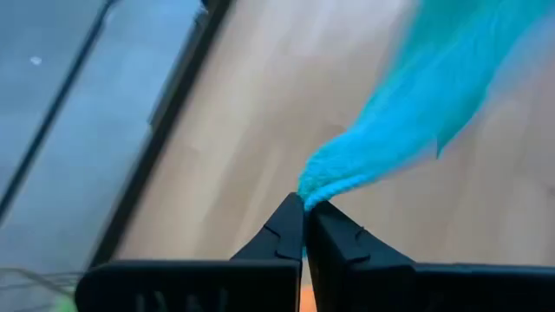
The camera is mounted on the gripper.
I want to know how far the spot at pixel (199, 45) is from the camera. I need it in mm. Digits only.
411

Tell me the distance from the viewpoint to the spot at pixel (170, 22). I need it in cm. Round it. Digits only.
150

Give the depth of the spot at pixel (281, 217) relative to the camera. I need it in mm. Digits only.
81

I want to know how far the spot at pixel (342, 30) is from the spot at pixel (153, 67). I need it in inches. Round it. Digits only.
53

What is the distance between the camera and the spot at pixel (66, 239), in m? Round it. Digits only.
1.32

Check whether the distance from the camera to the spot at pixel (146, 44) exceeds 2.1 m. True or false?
False.

